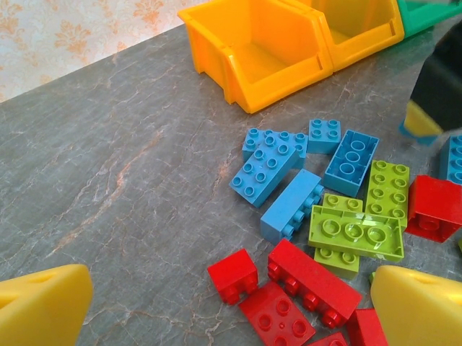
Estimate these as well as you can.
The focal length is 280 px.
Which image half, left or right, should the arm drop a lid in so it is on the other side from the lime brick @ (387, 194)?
left

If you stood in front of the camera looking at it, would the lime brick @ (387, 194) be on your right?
no

